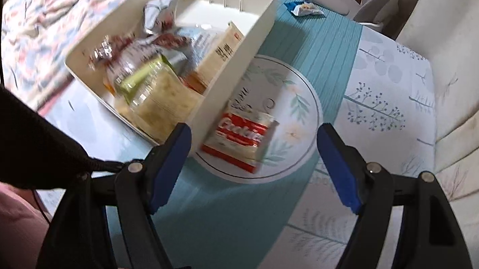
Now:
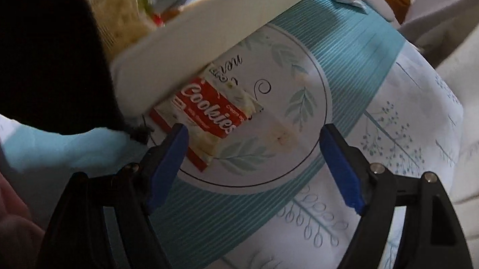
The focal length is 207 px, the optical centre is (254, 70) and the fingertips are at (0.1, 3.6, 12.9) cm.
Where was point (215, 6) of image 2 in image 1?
[227, 66]
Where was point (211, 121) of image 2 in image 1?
[246, 138]
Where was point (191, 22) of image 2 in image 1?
[216, 83]
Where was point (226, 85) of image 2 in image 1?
[246, 111]
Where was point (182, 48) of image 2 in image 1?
[214, 100]
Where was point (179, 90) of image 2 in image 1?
[217, 126]
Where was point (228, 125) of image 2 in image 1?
[259, 137]
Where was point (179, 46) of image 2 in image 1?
[212, 100]
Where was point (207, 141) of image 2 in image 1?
[249, 151]
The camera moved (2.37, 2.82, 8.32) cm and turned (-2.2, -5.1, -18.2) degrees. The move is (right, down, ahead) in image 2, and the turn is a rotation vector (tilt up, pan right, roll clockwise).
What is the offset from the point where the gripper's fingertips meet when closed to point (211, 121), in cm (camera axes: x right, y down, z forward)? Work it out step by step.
In image 1: (246, 138)
Lens distortion: small
Without the rotation = (246, 138) rotated by (2.2, 5.1, 18.2) degrees = (245, 126)
Parallax in x = 245 − 211 = 34 px
Pixels from centre = 245 − 254 = -9 px
Depth = (focal length × move right − pixels from centre × move ahead) / parallax = (207 × 2.37 − (-9) × 8.32) / 34 = (490.59 − (-74.88)) / 34 = 565.47 / 34 = 16.6 cm
Right of the camera ≈ -3.6 cm
Down from the camera ≈ 4.2 cm
From the fingertips = (right, down, depth) − fingertips = (-3.6, 4.2, 16.6) − (0.1, 3.6, 12.9) = (-3.7, 0.6, 3.7) cm
Between the fingers? no
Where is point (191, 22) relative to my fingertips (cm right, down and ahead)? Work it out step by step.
In image 1: (216, 83)
Lens distortion: small
Without the rotation = (216, 83) rotated by (2.2, 5.1, 18.2) degrees = (234, 66)
Parallax in y = 66 − 22 = 44 px
Pixels from centre = 66 − 70 = -4 px
Depth = (focal length × move down − pixels from centre × move ahead) / parallax = (207 × 2.82 − (-4) × 8.32) / 44 = (583.74 − (-33.28)) / 44 = 617.02 / 44 = 14.0 cm
Right of the camera ≈ -4.5 cm
Down from the camera ≈ -3.5 cm
From the fingertips = (right, down, depth) − fingertips = (-4.5, -3.5, 14.0) − (0.1, 3.6, 12.9) = (-4.6, -7.1, 1.1) cm
Between the fingers? no
